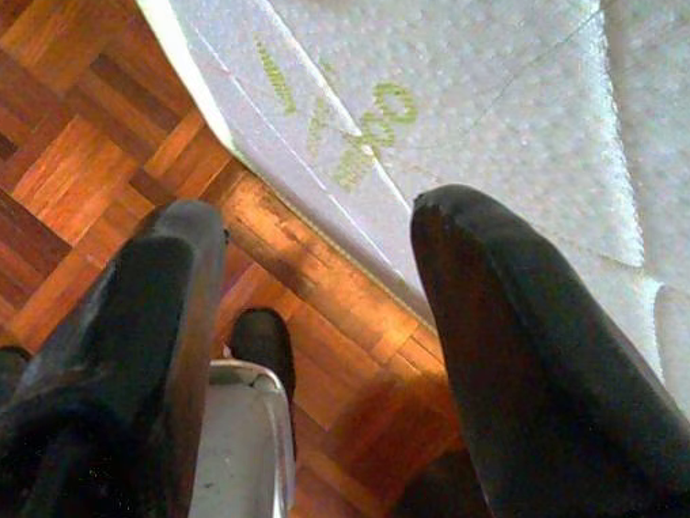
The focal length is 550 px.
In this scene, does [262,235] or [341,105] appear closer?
[341,105]

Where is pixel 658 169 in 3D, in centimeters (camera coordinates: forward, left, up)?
(14.5, -8.1, 2.3)

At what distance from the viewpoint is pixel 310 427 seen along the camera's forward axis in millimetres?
700

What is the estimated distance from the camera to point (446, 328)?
3.72 inches

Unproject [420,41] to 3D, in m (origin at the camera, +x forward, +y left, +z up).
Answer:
(0.165, -0.022, 0.065)

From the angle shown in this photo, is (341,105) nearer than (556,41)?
No

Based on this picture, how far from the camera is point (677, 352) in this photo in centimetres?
23.3

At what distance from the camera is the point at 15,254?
2.243 ft

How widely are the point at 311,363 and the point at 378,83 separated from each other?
528mm

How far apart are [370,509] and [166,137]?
1.776 ft

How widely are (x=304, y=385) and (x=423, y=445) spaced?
0.169m

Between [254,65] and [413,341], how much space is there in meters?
0.482

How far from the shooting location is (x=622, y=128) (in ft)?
0.462

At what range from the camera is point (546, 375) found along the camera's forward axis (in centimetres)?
6.2

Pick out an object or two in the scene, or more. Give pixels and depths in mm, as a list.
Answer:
- quilted mattress (496, 82): 157 mm

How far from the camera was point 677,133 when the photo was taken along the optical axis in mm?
131

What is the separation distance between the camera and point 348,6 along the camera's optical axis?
175mm

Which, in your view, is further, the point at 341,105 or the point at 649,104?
the point at 341,105
